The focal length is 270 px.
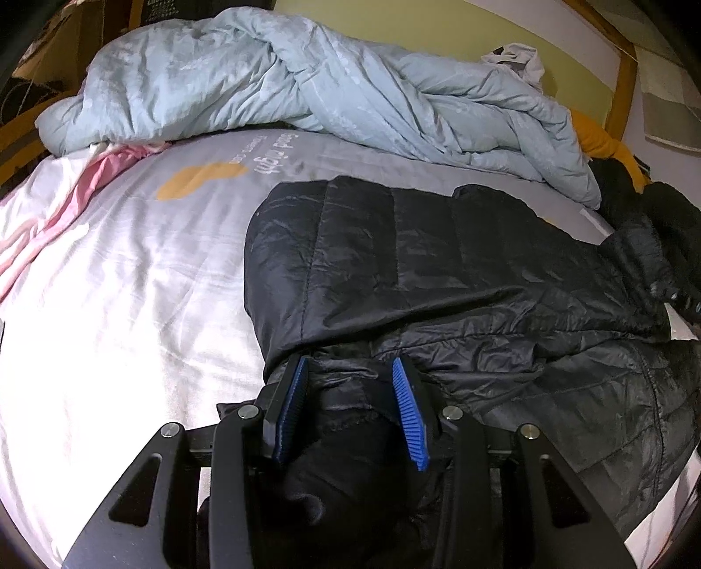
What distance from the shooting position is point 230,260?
204 mm

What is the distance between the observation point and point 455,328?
0.399ft

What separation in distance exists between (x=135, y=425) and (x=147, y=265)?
0.456 ft

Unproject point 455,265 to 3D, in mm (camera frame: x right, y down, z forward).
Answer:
(61, -15, 147)

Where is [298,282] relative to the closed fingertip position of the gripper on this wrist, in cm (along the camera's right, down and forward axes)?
(-2.5, -3.9, 0.1)

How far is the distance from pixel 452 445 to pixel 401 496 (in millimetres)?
35

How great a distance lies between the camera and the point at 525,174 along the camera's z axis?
534 millimetres

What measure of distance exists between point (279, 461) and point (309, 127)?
1.942 ft

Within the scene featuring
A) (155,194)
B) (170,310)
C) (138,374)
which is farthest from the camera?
(155,194)

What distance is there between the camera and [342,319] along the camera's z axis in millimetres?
118

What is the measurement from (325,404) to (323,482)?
0.035 metres

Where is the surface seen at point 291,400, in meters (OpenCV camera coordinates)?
(-0.019, 0.036, 0.083)

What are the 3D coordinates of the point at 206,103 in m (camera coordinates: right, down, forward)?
(-0.268, -0.353, 0.361)

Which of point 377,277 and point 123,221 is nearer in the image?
point 377,277

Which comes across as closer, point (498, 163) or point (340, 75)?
point (340, 75)

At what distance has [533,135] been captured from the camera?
46.3 centimetres

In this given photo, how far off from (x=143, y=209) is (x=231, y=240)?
0.156 metres

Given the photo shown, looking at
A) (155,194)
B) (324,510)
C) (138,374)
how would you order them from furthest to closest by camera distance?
1. (155,194)
2. (138,374)
3. (324,510)

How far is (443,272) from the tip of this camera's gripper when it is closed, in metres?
0.069

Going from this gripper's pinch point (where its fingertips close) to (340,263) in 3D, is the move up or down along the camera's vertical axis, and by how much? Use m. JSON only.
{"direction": "up", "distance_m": 0.049}

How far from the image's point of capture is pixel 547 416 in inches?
3.99

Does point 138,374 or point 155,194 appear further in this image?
point 155,194

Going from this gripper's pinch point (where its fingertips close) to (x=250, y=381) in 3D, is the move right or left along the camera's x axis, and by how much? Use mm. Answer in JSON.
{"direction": "left", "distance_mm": 54}

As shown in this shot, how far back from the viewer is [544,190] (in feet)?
1.727

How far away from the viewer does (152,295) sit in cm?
16.2

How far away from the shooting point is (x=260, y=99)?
1.354ft

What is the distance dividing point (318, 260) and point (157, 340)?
11.7 centimetres
